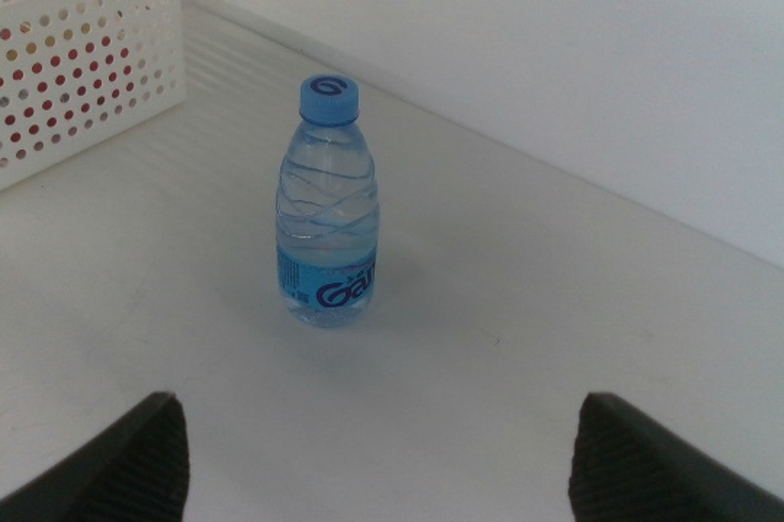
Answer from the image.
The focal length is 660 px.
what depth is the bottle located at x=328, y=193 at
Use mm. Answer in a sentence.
The bottle located at x=328, y=193 has a depth from the camera of 367mm.

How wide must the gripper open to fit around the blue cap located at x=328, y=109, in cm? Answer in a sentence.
In reality, the blue cap located at x=328, y=109 is 3.0cm wide.

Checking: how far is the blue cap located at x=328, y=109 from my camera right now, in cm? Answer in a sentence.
The blue cap located at x=328, y=109 lies at roughly 34.0cm from the camera.

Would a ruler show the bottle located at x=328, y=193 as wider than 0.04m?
yes

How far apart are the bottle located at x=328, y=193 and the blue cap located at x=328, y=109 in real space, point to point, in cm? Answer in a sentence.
The 3D distance between the bottle located at x=328, y=193 and the blue cap located at x=328, y=109 comes to 4.9cm.

